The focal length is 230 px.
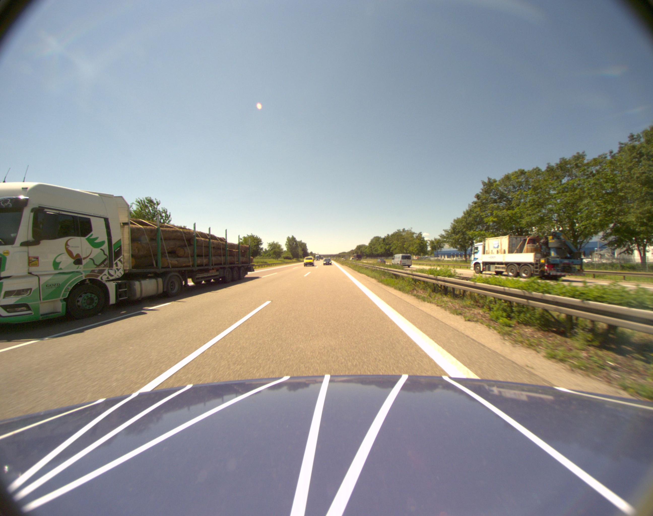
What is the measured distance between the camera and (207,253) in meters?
13.6

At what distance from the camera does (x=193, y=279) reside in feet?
41.6

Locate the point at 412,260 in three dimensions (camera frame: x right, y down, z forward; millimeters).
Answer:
(13050, -66, 35218)

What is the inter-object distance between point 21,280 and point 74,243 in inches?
51.9

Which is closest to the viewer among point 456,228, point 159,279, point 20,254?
point 20,254

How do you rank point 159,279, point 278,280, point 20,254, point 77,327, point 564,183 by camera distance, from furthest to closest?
point 564,183 → point 278,280 → point 159,279 → point 77,327 → point 20,254

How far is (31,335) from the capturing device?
18.3 feet

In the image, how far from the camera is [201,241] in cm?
1271

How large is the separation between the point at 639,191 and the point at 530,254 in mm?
22529

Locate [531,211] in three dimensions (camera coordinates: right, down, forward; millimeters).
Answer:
(34027, -8180, 38195)

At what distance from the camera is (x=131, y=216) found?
826 centimetres

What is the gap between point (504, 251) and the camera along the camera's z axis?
20741 millimetres

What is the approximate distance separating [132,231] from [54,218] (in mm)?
2375

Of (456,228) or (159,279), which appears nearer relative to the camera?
(159,279)

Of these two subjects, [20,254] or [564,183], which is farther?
[564,183]

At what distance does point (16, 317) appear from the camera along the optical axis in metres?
5.49

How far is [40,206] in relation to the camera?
18.8 feet

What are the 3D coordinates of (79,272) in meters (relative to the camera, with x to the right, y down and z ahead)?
(-7.01, 0.34, 6.48)

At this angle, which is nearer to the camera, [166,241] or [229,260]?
[166,241]

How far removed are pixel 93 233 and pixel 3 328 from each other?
10.9ft

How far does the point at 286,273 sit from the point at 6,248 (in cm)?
1998

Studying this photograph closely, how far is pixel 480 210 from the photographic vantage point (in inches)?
2181

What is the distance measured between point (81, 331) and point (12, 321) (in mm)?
1345
